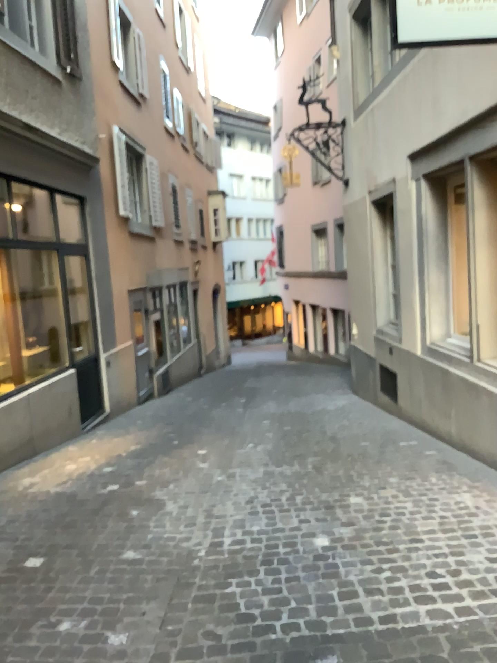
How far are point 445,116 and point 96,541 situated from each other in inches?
162

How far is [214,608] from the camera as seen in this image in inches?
99.6

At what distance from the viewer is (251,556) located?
3049 millimetres

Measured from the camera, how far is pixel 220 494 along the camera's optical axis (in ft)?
13.7

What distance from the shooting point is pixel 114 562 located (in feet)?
10.2

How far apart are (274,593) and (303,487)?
158 cm

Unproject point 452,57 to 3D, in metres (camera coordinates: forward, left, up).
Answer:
(4.45, -1.64, 2.13)

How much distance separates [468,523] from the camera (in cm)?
324

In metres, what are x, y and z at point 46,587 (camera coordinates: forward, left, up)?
(2.83, 1.02, -1.34)

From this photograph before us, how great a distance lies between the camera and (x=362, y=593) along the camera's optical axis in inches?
100

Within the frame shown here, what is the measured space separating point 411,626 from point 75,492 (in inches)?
119

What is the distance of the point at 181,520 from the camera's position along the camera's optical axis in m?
3.67

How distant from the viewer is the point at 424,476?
412 cm

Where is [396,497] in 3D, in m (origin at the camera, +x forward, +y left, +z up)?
(3.75, -1.00, -1.16)

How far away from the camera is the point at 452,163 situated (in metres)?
4.62
